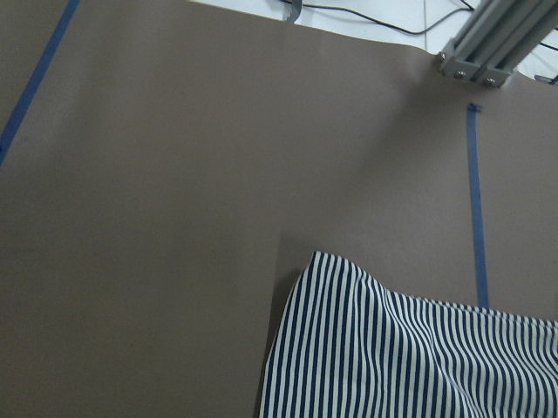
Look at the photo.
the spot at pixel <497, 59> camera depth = 0.391 metres.
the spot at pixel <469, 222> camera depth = 0.357 metres.
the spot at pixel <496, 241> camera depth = 0.354 metres.
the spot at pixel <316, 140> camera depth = 0.364 metres.
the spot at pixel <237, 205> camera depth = 0.328 metres.
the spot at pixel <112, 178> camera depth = 0.320 metres.
